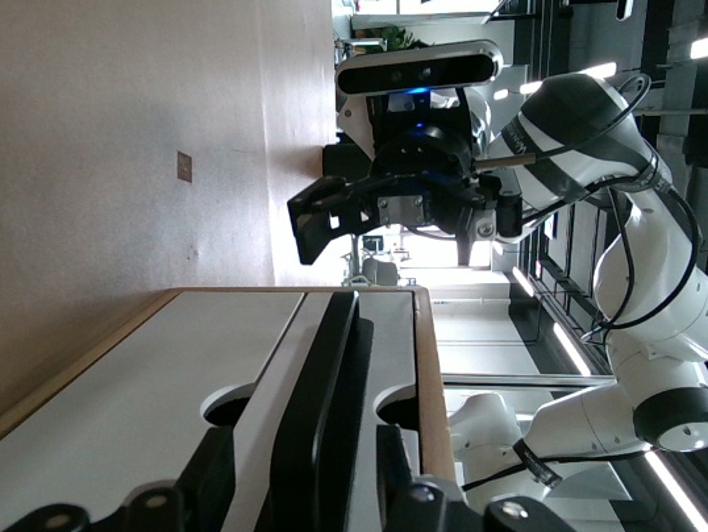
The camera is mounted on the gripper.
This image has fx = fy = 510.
**From where the camera is, is the spot at pixel x=124, y=386 the more distant one compared to the handle at x=323, y=427?**
Yes.

**Compute the depth of the spot at pixel x=19, y=186 in camera coordinates. (in mm)**
246

**Of the two, the spot at pixel x=49, y=304 and the spot at pixel x=105, y=9, which one is farther back?**
spot at pixel x=105, y=9

**Checking: how far is the spot at pixel x=604, y=424 from my camera right now, in mm?**
694

**Which is farther out, the spot at pixel x=159, y=348 or the spot at pixel x=631, y=431?**
spot at pixel x=631, y=431

